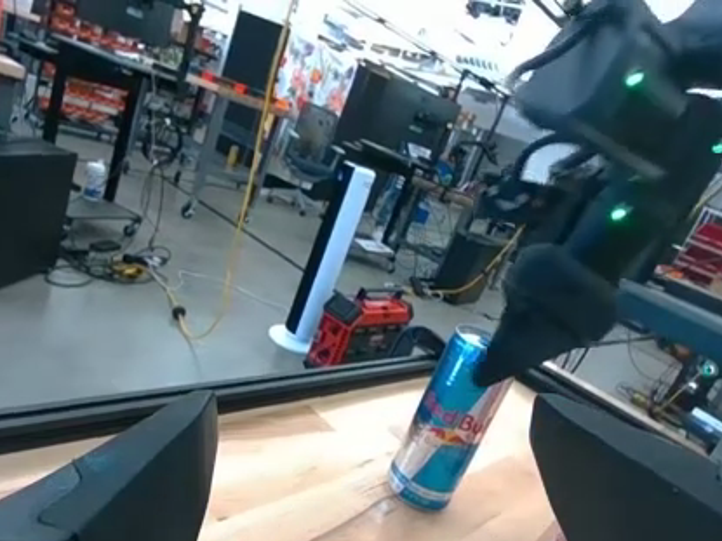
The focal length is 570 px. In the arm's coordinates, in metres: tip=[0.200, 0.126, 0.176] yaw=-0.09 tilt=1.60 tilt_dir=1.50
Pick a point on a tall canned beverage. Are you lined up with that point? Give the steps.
Tall canned beverage: at (456, 407)
Where the gripper would land if lowered vertically: below the picture
Gap right in the picture ≈ 0.117 m
Gap up in the picture ≈ 0.252 m
Picture right, in the arm's axes = (cos(yaw), sin(yaw)) = (cos(-0.09), sin(-0.09)) = (0.996, -0.090)
Picture up, in the arm's axes = (-sin(yaw), cos(yaw)) = (0.090, 0.996)
Move = gap right × picture right + gap up × picture up = 0.117 × (0.996, -0.090) + 0.252 × (0.090, 0.996) = (0.139, 0.240) m
Goal = tip + move = (0.200, 0.126) + (0.139, 0.240) = (0.339, 0.366) m
Length of the move = √(0.139² + 0.240²) = 0.277 m
Lined up (within 0.02 m)? 0.277 ≥ 0.02, so no
